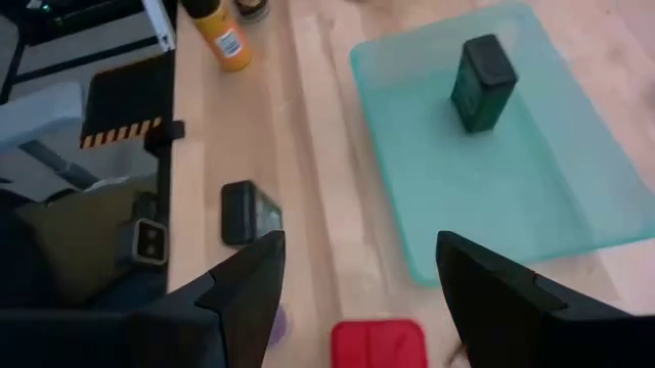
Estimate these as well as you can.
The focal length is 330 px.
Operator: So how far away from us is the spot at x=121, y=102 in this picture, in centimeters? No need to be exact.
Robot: Approximately 159 cm.
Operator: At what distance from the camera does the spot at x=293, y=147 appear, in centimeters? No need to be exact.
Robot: Approximately 39 cm.
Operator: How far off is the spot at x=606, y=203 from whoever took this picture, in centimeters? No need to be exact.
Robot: Approximately 30 cm.
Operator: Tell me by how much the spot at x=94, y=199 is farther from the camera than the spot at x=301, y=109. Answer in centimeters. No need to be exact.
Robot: Approximately 26 cm.
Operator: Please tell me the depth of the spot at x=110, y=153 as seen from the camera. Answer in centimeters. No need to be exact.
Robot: Approximately 150 cm.
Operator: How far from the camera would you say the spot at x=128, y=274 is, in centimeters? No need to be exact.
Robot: Approximately 61 cm.
